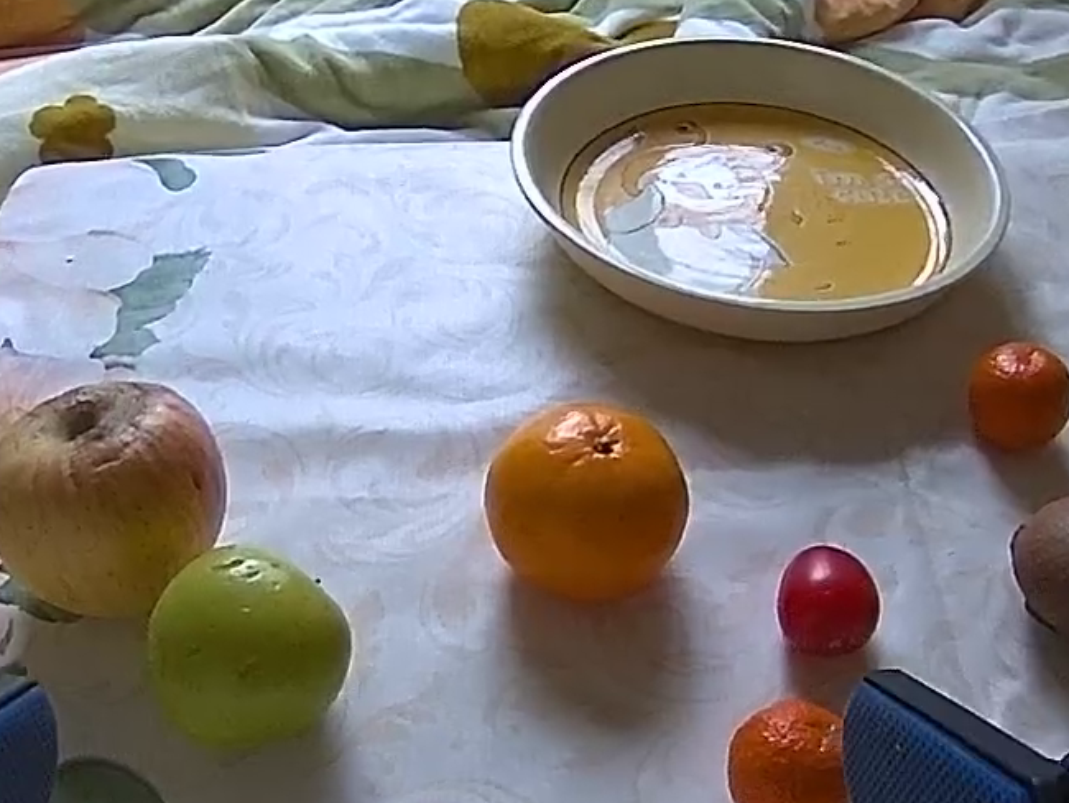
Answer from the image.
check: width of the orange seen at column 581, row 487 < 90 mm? Yes.
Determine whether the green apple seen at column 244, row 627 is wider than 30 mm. Yes.
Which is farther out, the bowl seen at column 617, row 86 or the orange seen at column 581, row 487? The bowl.
